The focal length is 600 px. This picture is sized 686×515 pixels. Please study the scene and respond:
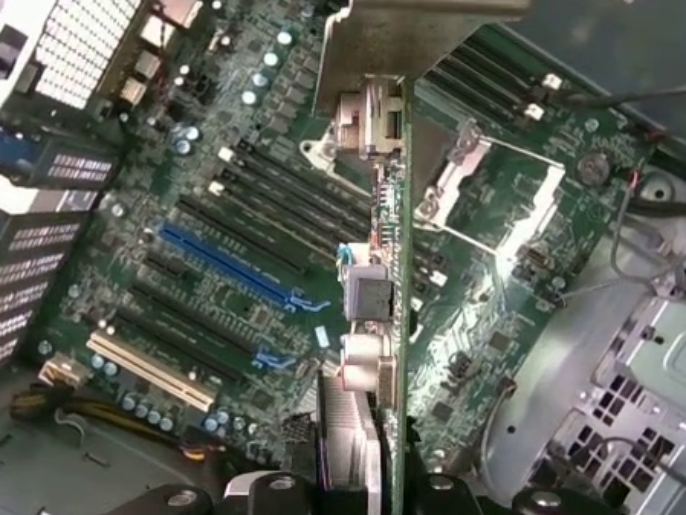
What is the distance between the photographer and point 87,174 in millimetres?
325

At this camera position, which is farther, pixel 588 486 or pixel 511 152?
pixel 511 152

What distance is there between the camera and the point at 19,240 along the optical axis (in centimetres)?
28.4

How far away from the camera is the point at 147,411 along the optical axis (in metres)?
0.375

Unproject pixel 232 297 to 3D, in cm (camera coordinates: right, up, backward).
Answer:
(-7.0, -2.5, -37.8)

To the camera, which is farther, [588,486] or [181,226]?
[181,226]

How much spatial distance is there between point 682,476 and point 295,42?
32.6 centimetres

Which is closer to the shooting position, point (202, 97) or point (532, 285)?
point (202, 97)

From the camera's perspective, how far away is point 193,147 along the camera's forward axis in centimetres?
36.5

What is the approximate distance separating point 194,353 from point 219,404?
3.8 cm

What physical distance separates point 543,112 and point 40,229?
0.290m

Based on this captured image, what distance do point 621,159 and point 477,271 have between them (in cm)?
11.5

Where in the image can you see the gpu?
(385,289)

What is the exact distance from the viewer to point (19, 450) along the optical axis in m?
0.296

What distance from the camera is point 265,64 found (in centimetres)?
36.5

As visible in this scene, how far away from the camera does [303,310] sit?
1.251 ft

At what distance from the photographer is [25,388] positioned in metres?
0.350

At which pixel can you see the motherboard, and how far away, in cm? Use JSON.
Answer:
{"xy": [208, 118], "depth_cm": 36.6}

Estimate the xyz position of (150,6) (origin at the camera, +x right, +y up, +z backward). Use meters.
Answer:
(-0.107, 0.139, -0.329)
